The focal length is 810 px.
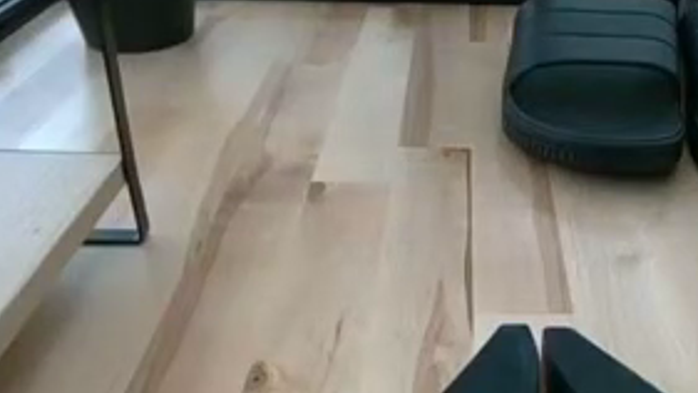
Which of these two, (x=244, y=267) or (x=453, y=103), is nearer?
(x=244, y=267)

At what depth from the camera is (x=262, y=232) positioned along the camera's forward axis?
15.00 inches

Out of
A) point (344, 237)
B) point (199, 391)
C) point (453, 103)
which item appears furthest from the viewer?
point (453, 103)

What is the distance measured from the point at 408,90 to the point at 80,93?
0.21 meters

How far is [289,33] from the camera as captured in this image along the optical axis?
0.61m

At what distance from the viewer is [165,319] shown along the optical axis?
32.2 centimetres

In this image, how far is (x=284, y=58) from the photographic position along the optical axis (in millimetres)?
563

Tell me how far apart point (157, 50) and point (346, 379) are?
0.37 m

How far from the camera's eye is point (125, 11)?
58.7 centimetres

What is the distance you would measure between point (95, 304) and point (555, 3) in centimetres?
33.1

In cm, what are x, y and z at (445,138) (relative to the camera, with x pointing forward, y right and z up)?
(45.7, 5.6, 3.3)

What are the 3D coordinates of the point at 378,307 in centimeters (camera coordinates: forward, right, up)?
(32.7, 1.3, -4.5)

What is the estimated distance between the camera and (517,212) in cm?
38.8

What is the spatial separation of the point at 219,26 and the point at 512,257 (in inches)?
13.84

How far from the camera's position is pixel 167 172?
1.416 ft

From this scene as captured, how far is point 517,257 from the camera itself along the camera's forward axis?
0.35m

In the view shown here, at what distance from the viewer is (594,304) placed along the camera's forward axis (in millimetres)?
322

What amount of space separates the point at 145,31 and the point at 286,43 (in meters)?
0.10

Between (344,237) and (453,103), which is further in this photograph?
(453,103)

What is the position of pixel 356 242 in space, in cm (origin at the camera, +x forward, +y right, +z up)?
(37.0, 0.5, -2.1)

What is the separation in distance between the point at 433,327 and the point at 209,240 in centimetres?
11.7

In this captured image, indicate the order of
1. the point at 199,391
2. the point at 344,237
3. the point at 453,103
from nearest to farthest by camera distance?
1. the point at 199,391
2. the point at 344,237
3. the point at 453,103

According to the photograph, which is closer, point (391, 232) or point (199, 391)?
point (199, 391)
